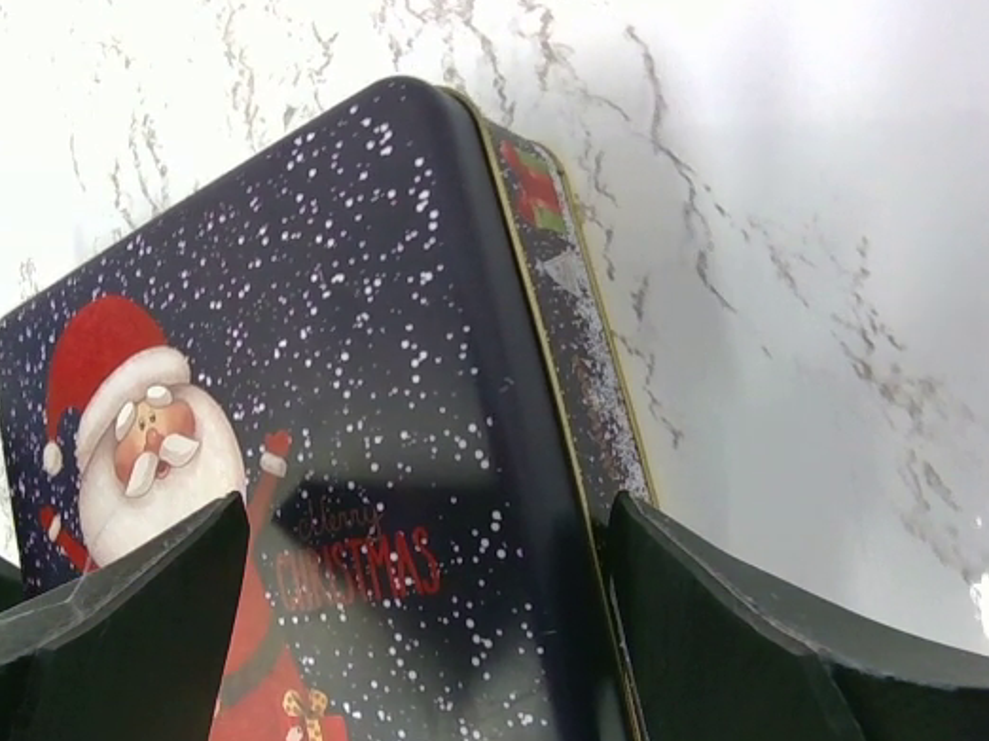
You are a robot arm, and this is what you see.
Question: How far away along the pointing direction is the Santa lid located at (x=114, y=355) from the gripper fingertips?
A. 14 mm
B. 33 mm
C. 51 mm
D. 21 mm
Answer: C. 51 mm

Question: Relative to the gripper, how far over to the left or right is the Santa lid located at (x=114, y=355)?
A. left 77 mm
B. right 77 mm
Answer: A. left 77 mm

